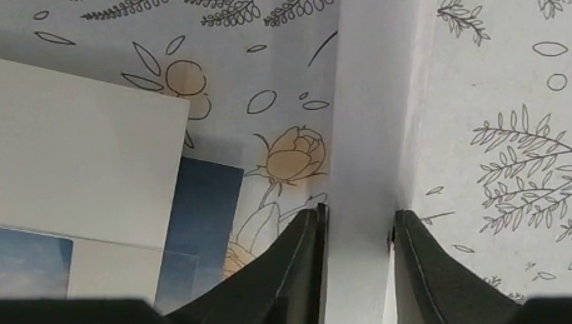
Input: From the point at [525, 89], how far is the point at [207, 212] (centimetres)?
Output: 10.3 centimetres
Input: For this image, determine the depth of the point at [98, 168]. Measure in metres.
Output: That's 0.158 metres.
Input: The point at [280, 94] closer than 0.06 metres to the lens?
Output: No
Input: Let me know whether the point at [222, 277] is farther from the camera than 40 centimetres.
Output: No
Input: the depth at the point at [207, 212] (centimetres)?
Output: The depth is 16.8 centimetres.
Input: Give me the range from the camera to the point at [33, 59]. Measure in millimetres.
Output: Estimated at 149 millimetres.
